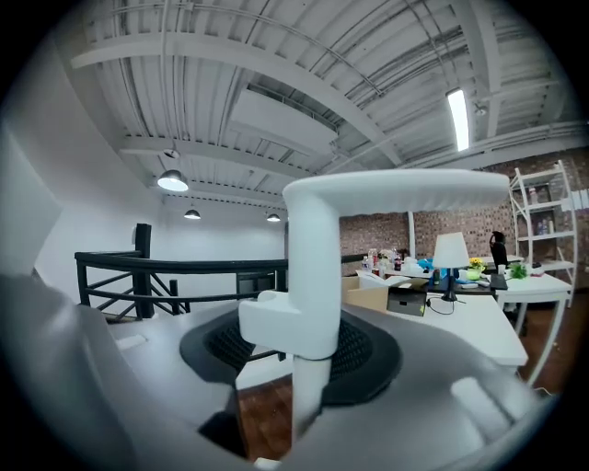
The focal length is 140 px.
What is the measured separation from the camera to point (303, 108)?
1470 mm

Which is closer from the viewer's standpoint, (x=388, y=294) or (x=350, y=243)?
(x=388, y=294)

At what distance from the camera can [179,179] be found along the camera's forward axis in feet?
5.51

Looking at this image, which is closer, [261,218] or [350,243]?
[350,243]

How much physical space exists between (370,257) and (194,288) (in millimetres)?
5721

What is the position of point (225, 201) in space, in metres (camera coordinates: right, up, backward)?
(-2.732, 1.296, -5.483)

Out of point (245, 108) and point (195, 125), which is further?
point (195, 125)

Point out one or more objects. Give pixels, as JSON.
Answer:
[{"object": "handle", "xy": [313, 275]}]

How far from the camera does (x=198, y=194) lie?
4.59 m

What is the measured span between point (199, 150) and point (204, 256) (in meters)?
4.03

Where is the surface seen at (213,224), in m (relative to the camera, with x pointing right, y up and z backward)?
(-3.121, 0.274, -5.164)

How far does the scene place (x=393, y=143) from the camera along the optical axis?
209.9 cm

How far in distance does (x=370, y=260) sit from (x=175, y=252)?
590.2cm

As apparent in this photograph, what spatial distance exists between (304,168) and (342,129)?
145.1 cm

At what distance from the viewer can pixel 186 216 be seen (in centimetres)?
376.8

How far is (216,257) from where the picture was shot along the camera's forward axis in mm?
5099

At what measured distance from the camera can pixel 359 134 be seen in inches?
80.24

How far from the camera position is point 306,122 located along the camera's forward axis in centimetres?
155.7
